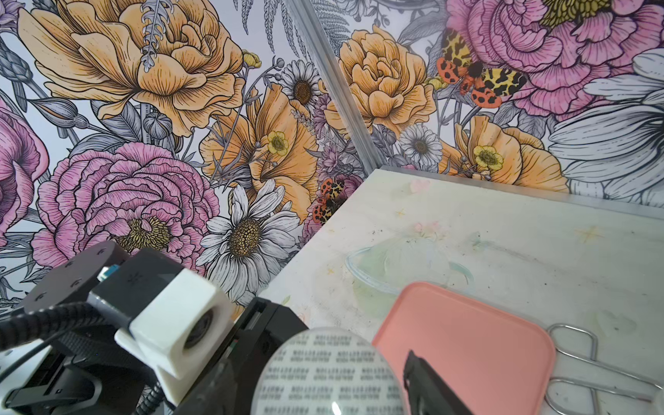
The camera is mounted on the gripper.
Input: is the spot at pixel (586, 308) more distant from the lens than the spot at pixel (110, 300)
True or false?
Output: True
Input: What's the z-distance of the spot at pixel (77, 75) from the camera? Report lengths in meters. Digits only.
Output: 0.455
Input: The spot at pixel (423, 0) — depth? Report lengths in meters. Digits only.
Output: 0.470
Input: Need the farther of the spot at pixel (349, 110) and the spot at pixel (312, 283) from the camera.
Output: spot at pixel (349, 110)
